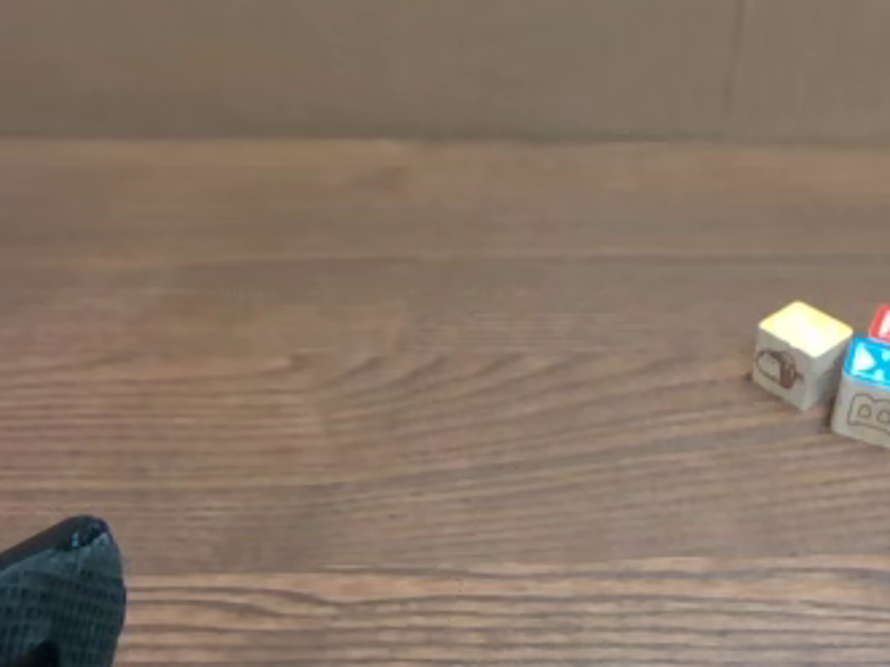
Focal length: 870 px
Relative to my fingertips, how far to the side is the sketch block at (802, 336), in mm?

right: 102 millimetres

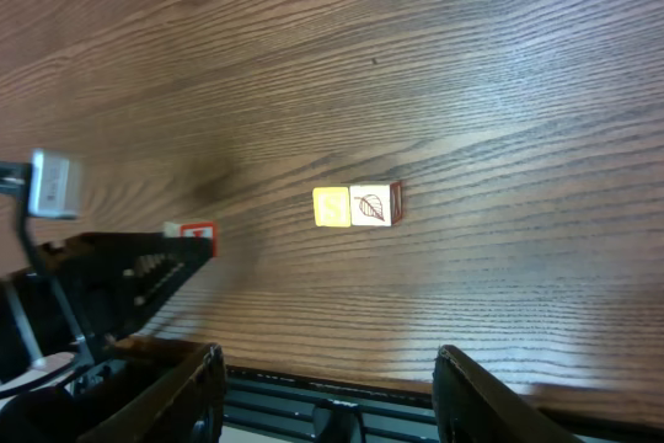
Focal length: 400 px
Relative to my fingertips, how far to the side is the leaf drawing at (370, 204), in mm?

right: 30 millimetres

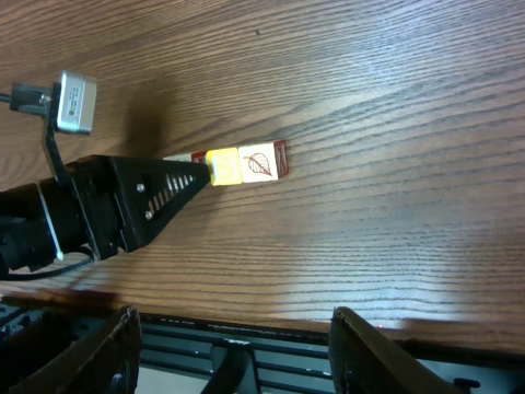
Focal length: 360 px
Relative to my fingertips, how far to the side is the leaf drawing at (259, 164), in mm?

right: 20 millimetres

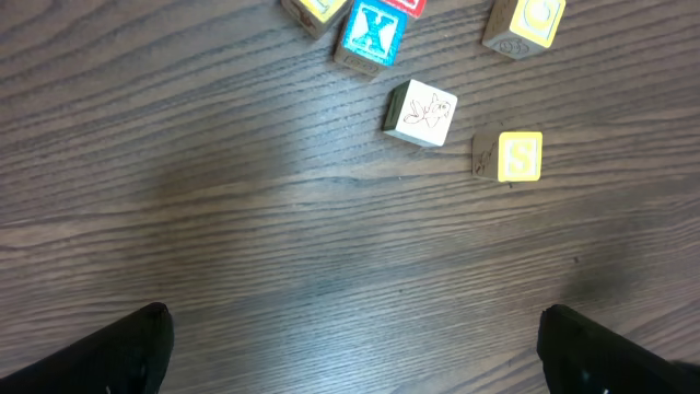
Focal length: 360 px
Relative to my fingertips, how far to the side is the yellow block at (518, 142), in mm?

right: 102 millimetres

